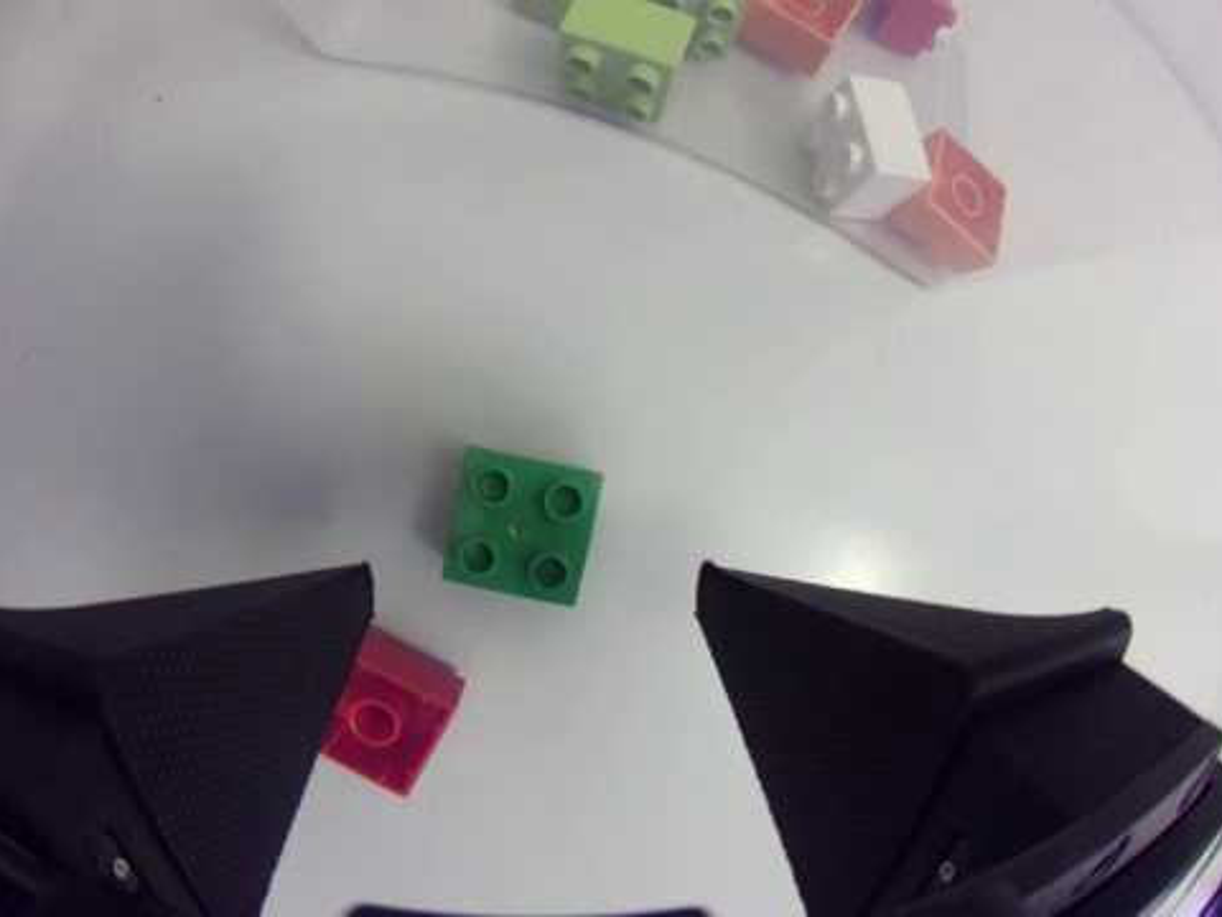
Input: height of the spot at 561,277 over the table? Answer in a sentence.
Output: It's 0.0 inches up.
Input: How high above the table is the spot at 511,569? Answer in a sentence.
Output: It's 0.7 inches up.
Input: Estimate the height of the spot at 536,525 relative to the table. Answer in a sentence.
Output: It's 0.8 inches up.
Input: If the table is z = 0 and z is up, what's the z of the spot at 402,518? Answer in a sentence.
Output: Its height is 0.0 inches.
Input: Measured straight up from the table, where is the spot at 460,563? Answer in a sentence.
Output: It's 0.8 inches up.
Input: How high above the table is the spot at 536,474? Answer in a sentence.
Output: Its height is 0.8 inches.
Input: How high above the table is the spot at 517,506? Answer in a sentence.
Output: It's 0.8 inches up.
